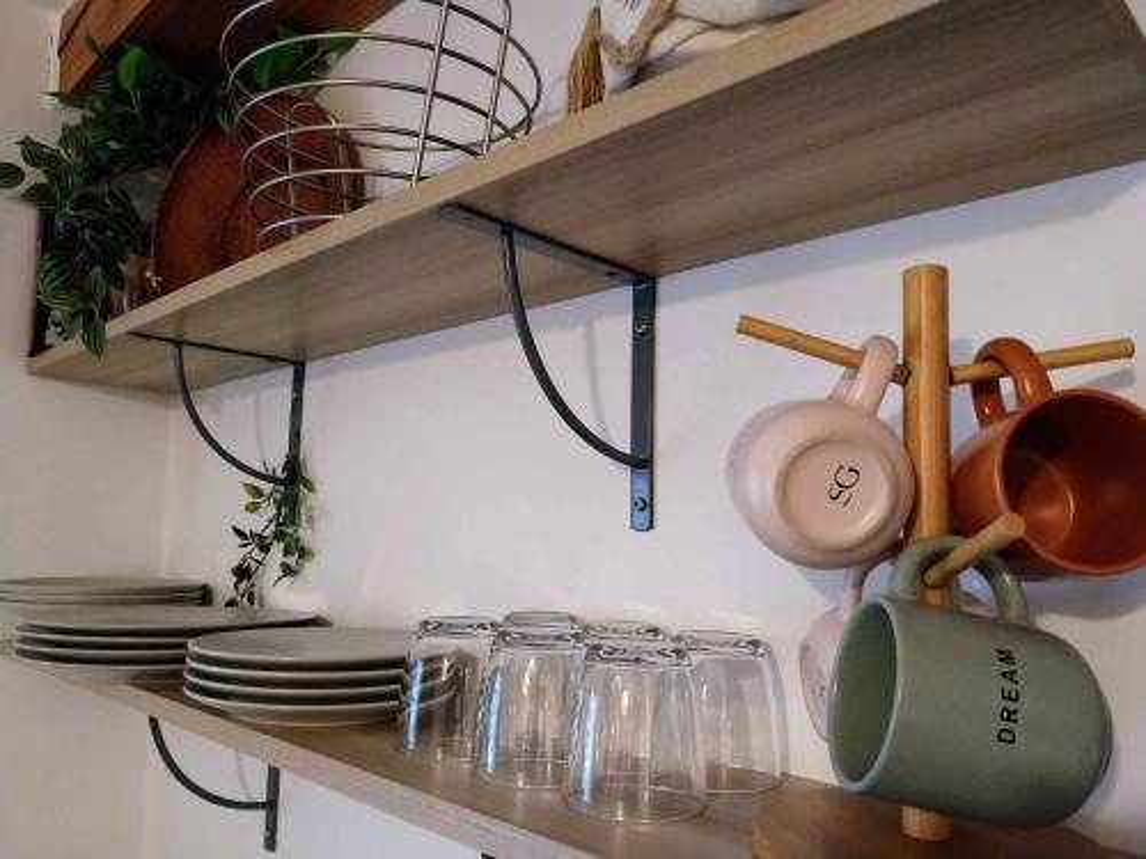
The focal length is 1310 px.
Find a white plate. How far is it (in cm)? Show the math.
Pixel: (161, 619)
Edges: (26, 621), (317, 617)
Size in pixels = √((317 - 26)² + (621 - 617)²) = 291 px
True size ≈ 23.9 cm
Depth = focal length × true size / size in pixels = 1310 × 23.9 / 291 = 107.6 cm
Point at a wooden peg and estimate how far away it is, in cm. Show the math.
Pixel: (927, 450)
Edges: (927, 266), (931, 839)
Size in pixels = √((931 - 927)² + (839 - 266)²) = 573 px
True size ≈ 27.7 cm
Depth = focal length × true size / size in pixels = 1310 × 27.7 / 573 = 63.3 cm
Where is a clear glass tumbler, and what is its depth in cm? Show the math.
Pixel: (636, 736)
Edges: (636, 644), (636, 821)
Size in pixels = 821 - 644 = 177 px
True size ≈ 9.8 cm
Depth = focal length × true size / size in pixels = 1310 × 9.8 / 177 = 72.5 cm
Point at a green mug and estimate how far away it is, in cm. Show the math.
Pixel: (963, 704)
Edges: (844, 635), (1096, 782)
Size in pixels = √((1096 - 844)² + (782 - 635)²) = 292 px
True size ≈ 11.9 cm
Depth = focal length × true size / size in pixels = 1310 × 11.9 / 292 = 53.4 cm
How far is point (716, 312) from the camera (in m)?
0.862
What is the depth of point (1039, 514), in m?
0.625
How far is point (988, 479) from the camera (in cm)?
60.2
